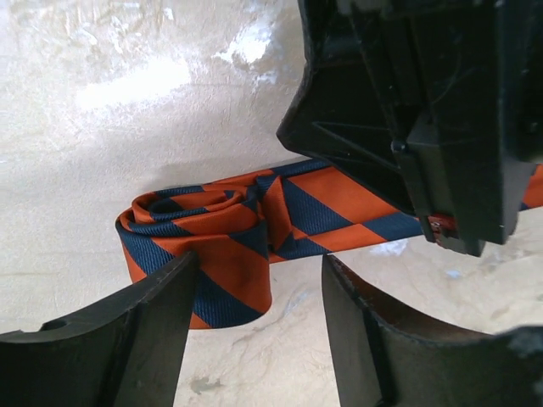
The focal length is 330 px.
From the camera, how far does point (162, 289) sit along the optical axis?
0.328 ft

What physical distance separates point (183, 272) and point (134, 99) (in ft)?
0.328

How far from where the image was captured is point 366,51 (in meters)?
0.063

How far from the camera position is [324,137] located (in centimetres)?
13.1

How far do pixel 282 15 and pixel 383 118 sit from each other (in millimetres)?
94

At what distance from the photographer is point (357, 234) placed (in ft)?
0.617

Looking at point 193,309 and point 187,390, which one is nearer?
point 193,309

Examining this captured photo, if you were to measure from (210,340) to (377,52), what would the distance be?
0.678 ft

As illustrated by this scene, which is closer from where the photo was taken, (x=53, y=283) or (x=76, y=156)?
(x=76, y=156)

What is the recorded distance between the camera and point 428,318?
8.0cm

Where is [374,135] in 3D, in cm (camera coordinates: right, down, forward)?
(3.1, -2.3, 10.6)

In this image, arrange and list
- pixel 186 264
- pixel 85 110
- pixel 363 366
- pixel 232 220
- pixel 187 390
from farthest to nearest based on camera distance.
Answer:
pixel 187 390 > pixel 85 110 > pixel 232 220 > pixel 186 264 > pixel 363 366

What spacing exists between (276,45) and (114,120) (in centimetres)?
9.2

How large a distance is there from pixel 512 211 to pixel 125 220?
148mm

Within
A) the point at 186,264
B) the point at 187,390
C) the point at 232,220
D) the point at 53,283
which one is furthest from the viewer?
the point at 187,390

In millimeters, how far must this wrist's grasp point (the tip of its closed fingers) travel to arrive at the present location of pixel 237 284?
16

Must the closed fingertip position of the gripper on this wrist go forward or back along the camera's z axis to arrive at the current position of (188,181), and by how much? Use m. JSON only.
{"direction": "forward", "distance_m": 0.036}

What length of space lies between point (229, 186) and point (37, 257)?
0.412 feet

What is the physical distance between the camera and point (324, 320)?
0.218 meters

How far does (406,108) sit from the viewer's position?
0.234 ft

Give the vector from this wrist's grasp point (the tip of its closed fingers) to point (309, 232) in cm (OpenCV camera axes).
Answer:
(2.6, -1.0, 3.6)

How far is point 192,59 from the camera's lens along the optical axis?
0.164m

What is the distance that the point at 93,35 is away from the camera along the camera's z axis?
159 millimetres

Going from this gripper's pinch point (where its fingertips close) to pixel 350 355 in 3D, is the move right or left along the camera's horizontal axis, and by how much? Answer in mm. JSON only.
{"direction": "right", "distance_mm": 29}

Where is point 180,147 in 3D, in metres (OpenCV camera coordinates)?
(-0.052, -0.031, 0.178)

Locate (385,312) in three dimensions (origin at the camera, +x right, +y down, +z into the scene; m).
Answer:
(0.028, 0.027, 0.084)

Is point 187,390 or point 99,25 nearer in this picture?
point 99,25
